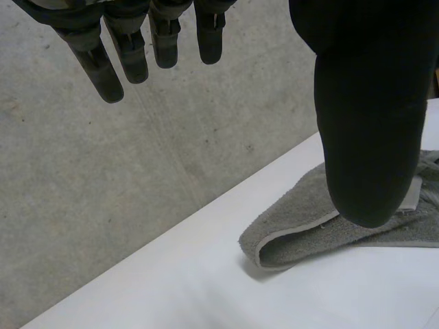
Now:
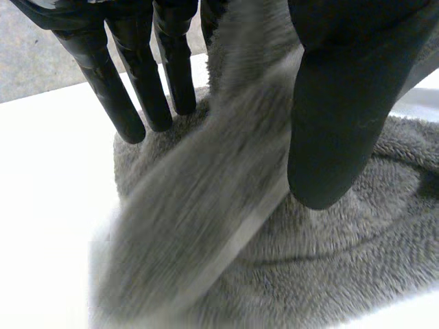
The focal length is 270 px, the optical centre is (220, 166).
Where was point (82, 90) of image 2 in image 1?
[154, 251]
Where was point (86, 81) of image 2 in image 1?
[153, 239]
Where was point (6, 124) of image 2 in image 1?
[100, 313]
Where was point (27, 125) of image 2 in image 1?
[119, 310]
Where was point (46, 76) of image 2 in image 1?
[120, 246]
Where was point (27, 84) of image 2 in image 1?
[105, 259]
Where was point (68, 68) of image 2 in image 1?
[136, 233]
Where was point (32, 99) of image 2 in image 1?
[113, 274]
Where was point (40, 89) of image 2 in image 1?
[116, 259]
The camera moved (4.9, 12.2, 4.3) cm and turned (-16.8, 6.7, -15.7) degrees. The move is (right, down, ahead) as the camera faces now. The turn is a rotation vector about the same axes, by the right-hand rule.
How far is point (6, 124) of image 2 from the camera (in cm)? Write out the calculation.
Match in image 1: (100, 313)
Lens distortion: small
Without the rotation = (100, 313) rotated by (16.8, -6.7, 15.7) degrees = (49, 190)
Shift in y = 190 − 124 = 66 px
Pixels from centre = 190 − 166 = 24 px
Depth = (focal length × move down − pixels from centre × move ahead) ÷ shift = (270 × 12.2 − 24 × 4.3) ÷ 66 = (3294 − 103.2) ÷ 66 = 3190.8 ÷ 66 = 48.3 cm
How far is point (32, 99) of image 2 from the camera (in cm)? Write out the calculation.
Match in image 1: (113, 274)
Lens distortion: small
Without the rotation = (113, 274) rotated by (16.8, -6.7, 15.7) degrees = (67, 158)
Shift in y = 158 − 99 = 59 px
Pixels from centre = 158 − 166 = -8 px
Depth = (focal length × move down − pixels from centre × move ahead) ÷ shift = (270 × 12.2 − (-8) × 4.3) ÷ 59 = (3294 − (-34.4)) ÷ 59 = 3328.4 ÷ 59 = 56.4 cm
